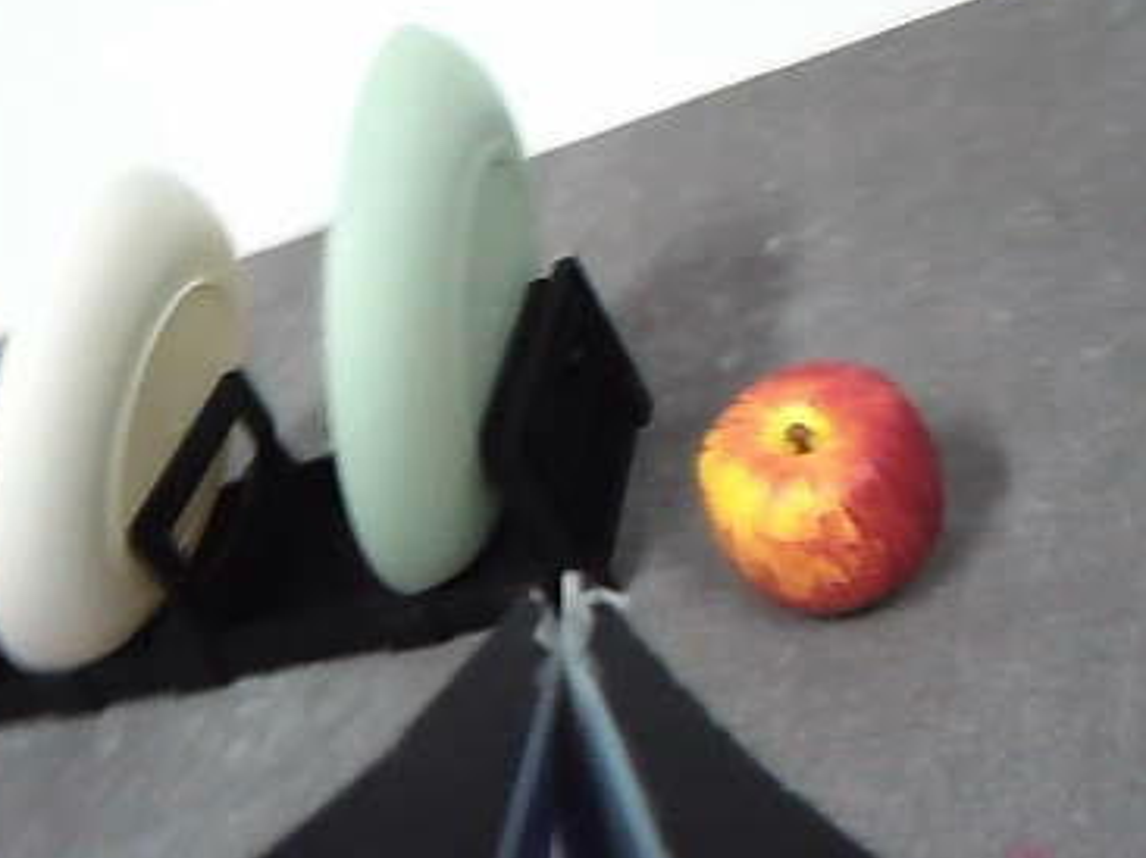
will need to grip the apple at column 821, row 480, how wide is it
0.068 m

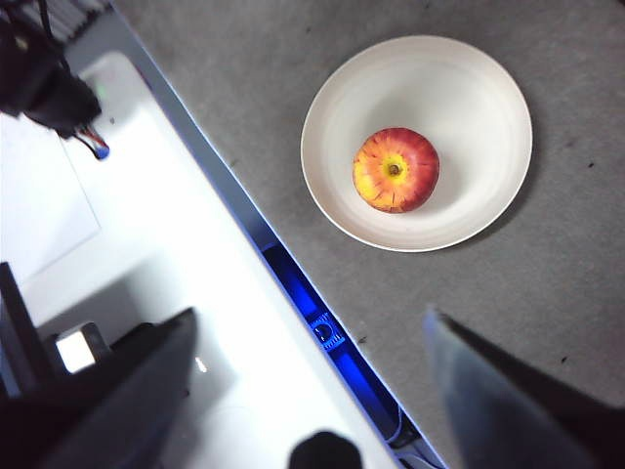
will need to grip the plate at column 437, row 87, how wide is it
0.200 m

